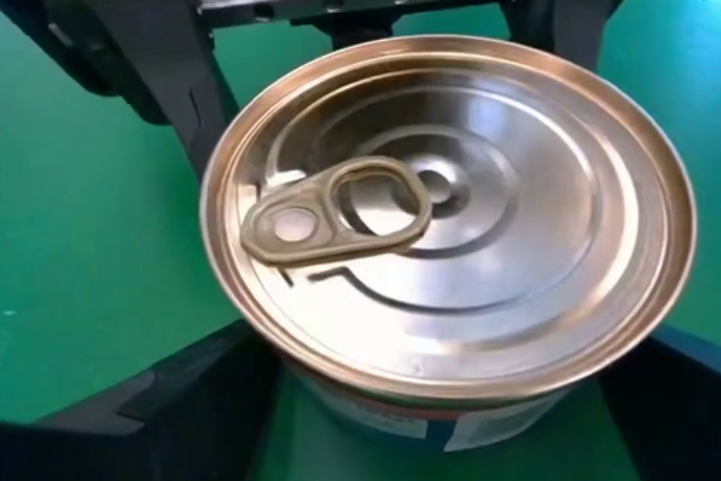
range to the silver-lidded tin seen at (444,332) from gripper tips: 4 centimetres
